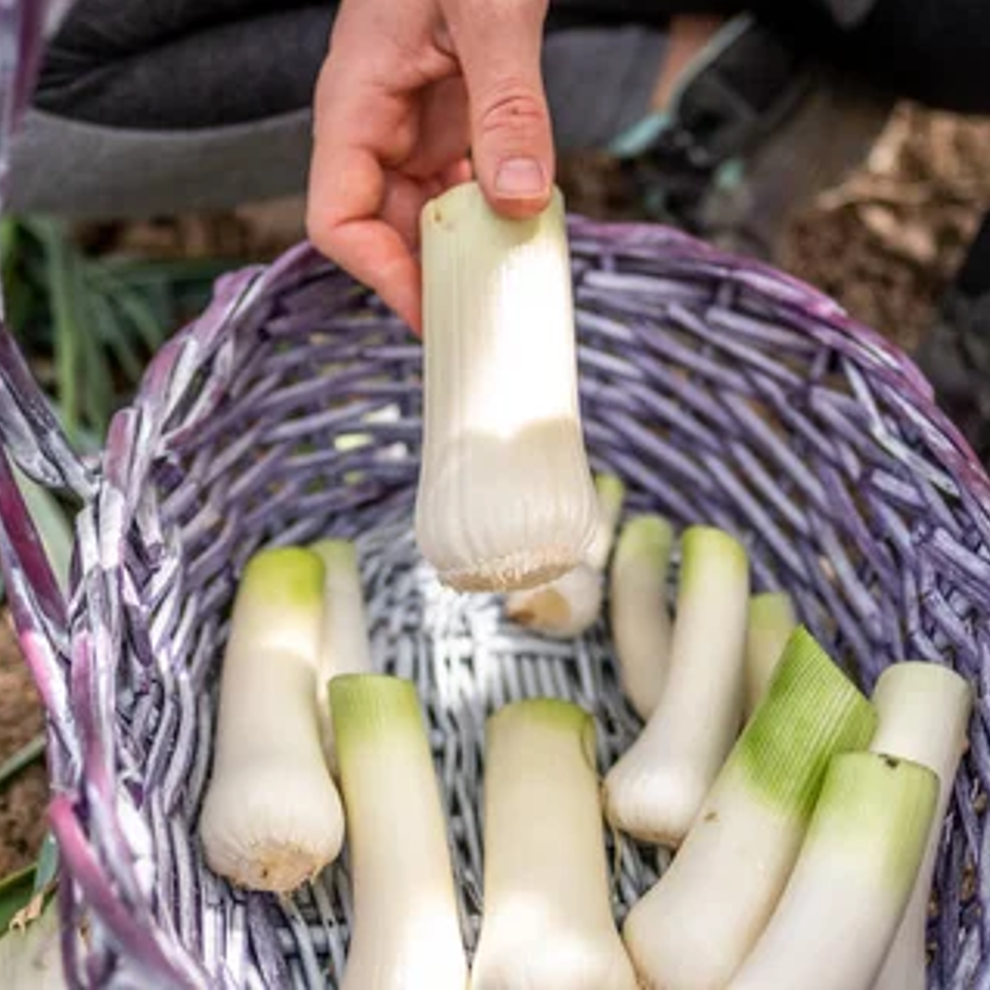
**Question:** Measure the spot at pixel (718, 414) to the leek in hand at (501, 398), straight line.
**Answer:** Close to 15.0 centimetres.

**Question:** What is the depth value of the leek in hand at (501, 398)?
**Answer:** That's 80.0 centimetres.

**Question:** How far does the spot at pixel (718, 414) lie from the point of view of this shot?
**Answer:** The depth is 92.4 centimetres.

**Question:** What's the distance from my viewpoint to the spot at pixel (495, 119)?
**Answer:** Looks like 79.4 centimetres.

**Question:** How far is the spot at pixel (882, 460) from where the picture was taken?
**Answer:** It's 88.2 centimetres away.

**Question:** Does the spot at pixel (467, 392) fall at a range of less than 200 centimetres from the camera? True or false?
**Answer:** true

